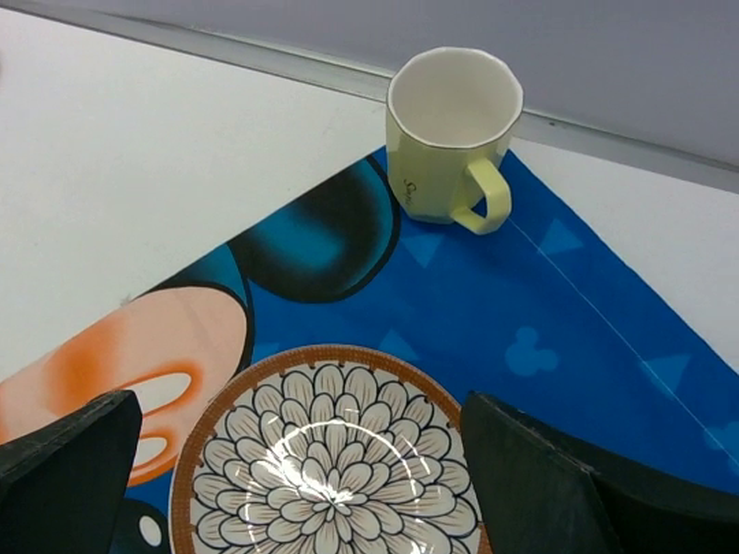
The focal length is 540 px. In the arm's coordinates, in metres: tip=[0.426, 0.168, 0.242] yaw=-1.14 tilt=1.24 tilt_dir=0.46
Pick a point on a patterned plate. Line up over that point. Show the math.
Patterned plate: at (329, 499)
Where the gripper would land: (338, 483)
Gap right in the image: about -0.006 m
Gap up in the image: about -0.010 m
Image right, in the arm's axes = (cos(yaw), sin(yaw)) = (cos(-1.14), sin(-1.14)) = (0.418, -0.909)
Image up, in the arm's axes = (-sin(yaw), cos(yaw)) = (0.909, 0.418)
Move = gap right * image right + gap up * image up = -0.006 * (0.418, -0.909) + (-0.010) * (0.909, 0.418) = (-0.012, 0.001) m
New position = tip + move = (0.426, 0.168) + (-0.012, 0.001) = (0.414, 0.169) m
Length of the move = sqrt((-0.012)^2 + 0.001^2) = 0.012 m
Already lined up (within 0.02 m)? 0.012 < 0.02, so yes
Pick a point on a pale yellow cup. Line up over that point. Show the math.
Pale yellow cup: at (449, 134)
Where the gripper would land: (338, 483)
Gap right in the image: about 0.086 m
Gap up in the image: about 0.218 m
Image right, in the arm's axes = (cos(yaw), sin(yaw)) = (cos(-1.14), sin(-1.14)) = (0.418, -0.909)
Image up, in the arm's axes = (-sin(yaw), cos(yaw)) = (0.909, 0.418)
Move = gap right * image right + gap up * image up = 0.086 * (0.418, -0.909) + 0.218 * (0.909, 0.418) = (0.234, 0.013) m
New position = tip + move = (0.426, 0.168) + (0.234, 0.013) = (0.660, 0.181) m
Length of the move = sqrt(0.234^2 + 0.013^2) = 0.234 m
Already lined up (within 0.02 m)? 0.234 >= 0.02, so no
